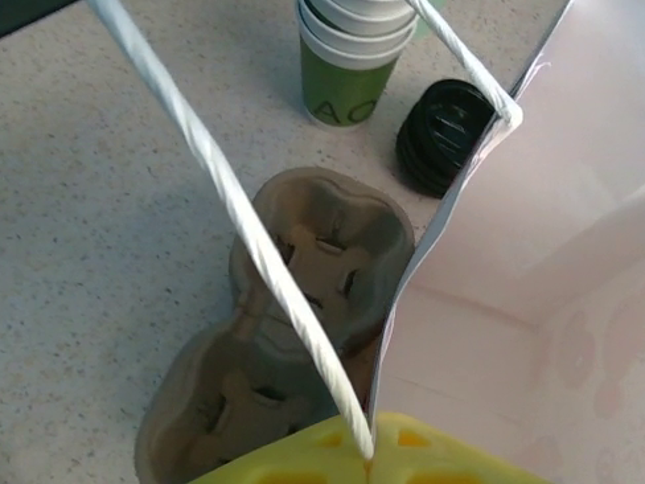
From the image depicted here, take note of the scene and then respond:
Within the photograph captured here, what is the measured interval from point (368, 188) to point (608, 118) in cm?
17.8

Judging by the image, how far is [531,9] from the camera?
549 millimetres

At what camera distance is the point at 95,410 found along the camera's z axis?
350mm

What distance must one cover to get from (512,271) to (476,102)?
0.192m

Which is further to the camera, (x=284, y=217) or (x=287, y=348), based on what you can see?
(x=284, y=217)

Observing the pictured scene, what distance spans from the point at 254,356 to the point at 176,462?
6.7cm

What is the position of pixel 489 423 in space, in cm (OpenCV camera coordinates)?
(10.3, 11.2, 30.7)

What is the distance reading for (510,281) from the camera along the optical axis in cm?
29.5

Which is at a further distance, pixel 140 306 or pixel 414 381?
pixel 140 306

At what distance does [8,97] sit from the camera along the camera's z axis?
0.436 meters

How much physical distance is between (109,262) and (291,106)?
201 mm

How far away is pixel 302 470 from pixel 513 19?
1.906ft

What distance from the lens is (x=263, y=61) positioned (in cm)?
47.9

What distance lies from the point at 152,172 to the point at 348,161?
0.526 ft

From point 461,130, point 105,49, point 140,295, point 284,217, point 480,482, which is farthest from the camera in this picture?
point 105,49

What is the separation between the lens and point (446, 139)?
1.343 ft

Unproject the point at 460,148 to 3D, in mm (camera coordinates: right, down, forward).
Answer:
(112, -76, 412)

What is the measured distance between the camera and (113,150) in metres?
0.427

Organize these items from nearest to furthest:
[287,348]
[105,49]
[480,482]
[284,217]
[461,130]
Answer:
[480,482]
[287,348]
[284,217]
[461,130]
[105,49]

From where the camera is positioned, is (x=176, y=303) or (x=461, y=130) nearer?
(x=176, y=303)

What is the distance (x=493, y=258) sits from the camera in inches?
10.91

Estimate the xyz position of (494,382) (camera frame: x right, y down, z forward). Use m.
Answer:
(0.110, 0.090, 0.318)

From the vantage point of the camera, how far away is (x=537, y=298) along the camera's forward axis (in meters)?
0.304
